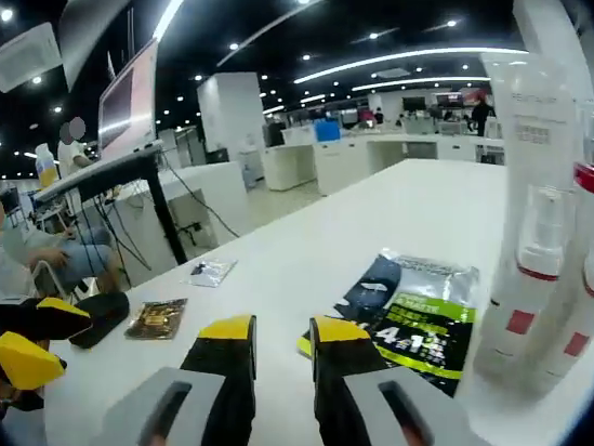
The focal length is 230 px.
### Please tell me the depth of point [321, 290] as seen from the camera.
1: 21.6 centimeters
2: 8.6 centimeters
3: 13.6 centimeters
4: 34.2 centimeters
1: 21.6 centimeters

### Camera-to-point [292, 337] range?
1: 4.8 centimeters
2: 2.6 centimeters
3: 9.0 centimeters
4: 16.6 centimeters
4: 16.6 centimeters

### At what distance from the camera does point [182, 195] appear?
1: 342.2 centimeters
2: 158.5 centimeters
2: 158.5 centimeters

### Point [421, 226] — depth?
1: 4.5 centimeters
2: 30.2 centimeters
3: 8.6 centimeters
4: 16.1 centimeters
2: 30.2 centimeters

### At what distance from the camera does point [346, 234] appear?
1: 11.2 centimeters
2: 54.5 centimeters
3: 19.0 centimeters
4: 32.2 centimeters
4: 32.2 centimeters

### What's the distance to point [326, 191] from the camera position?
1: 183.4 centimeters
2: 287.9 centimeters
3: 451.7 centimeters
2: 287.9 centimeters

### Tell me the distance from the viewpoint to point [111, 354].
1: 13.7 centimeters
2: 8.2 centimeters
1: 13.7 centimeters

